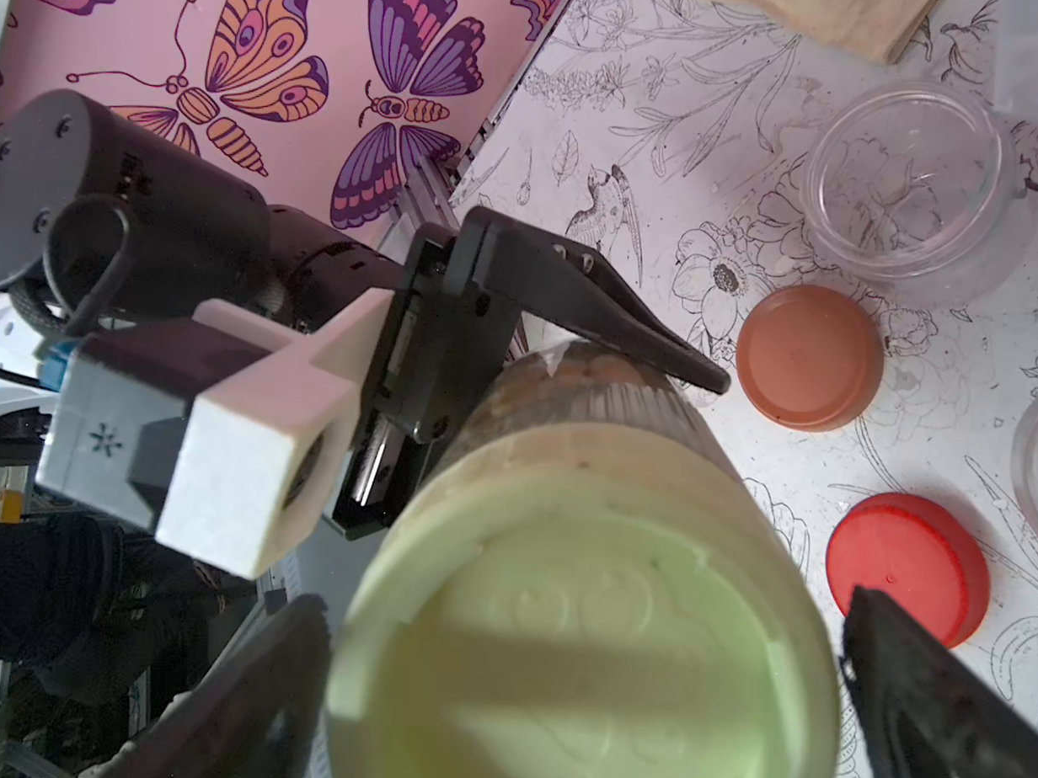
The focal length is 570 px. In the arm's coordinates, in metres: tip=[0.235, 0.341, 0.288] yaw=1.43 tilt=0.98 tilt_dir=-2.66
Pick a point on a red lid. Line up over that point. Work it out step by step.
Red lid: at (904, 551)
Going straight down, the gripper lands at: (587, 629)
Offset right in the image ≈ -0.011 m (measured parallel to the ground, though from here the point appears right of the landing spot)
Offset up in the image ≈ -0.009 m (measured parallel to the ground, though from here the point appears above the landing spot)
Image right, in the arm's axes = (cos(yaw), sin(yaw)) = (cos(1.43), sin(1.43)) = (0.140, 0.990)
Image up, in the arm's axes = (-sin(yaw), cos(yaw)) = (-0.990, 0.140)
Move = offset right × image right + offset up × image up = -0.011 × (0.140, 0.990) + (-0.009) × (-0.990, 0.140) = (0.007, -0.012) m
Goal = tip + move = (0.235, 0.341) + (0.007, -0.012) = (0.242, 0.329) m
Length of the move = √(0.007² + (-0.012)²) = 0.014 m
Lined up already (within 0.02 m)? 0.014 < 0.02, so yes
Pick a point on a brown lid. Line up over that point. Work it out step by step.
Brown lid: at (809, 341)
Going straight down, the gripper lands at: (587, 629)
Offset right in the image ≈ -0.050 m (measured parallel to the ground, though from here the point appears right of the landing spot)
Offset up in the image ≈ 0.097 m
Image right, in the arm's axes = (cos(yaw), sin(yaw)) = (cos(1.43), sin(1.43)) = (0.140, 0.990)
Image up, in the arm's axes = (-sin(yaw), cos(yaw)) = (-0.990, 0.140)
Move = offset right × image right + offset up × image up = -0.050 × (0.140, 0.990) + 0.097 × (-0.990, 0.140) = (-0.103, -0.036) m
Goal = tip + move = (0.235, 0.341) + (-0.103, -0.036) = (0.132, 0.305) m
Length of the move = √((-0.103)² + (-0.036)²) = 0.109 m
Lined up already (within 0.02 m)? 0.109 ≥ 0.02, so no
